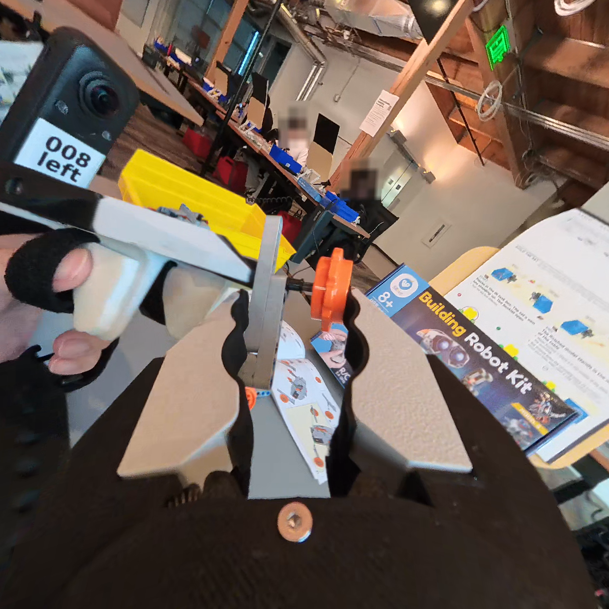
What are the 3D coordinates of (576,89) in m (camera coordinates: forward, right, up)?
(3.982, 3.488, 2.754)

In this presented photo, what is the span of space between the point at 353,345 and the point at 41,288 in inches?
5.10

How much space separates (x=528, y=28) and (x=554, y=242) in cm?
472.8

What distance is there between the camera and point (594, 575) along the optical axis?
1.394 m

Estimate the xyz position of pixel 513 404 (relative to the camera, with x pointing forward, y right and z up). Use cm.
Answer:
(40.1, 28.3, -13.7)

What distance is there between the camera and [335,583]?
42 millimetres

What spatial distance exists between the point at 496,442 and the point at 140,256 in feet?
0.438

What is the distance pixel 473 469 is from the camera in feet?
0.200

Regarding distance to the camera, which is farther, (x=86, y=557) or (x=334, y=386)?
(x=334, y=386)

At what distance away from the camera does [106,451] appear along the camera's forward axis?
0.207 feet

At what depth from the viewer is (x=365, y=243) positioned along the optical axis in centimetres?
316.3

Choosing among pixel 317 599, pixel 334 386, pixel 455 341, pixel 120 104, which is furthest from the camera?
pixel 334 386

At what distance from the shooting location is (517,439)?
38.5cm

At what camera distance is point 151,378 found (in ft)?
0.271

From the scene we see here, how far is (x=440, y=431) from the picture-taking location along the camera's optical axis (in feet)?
0.225

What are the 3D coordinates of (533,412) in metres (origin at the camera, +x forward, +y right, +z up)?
(0.390, 0.303, -0.144)

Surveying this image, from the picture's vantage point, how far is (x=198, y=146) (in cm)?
407.7

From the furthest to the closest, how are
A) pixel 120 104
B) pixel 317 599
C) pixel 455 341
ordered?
pixel 455 341, pixel 120 104, pixel 317 599

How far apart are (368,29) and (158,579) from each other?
5.832m

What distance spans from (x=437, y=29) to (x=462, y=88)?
202.6 cm

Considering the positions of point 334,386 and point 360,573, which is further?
point 334,386

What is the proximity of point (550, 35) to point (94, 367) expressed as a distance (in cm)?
543.7

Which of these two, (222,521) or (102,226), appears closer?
(222,521)
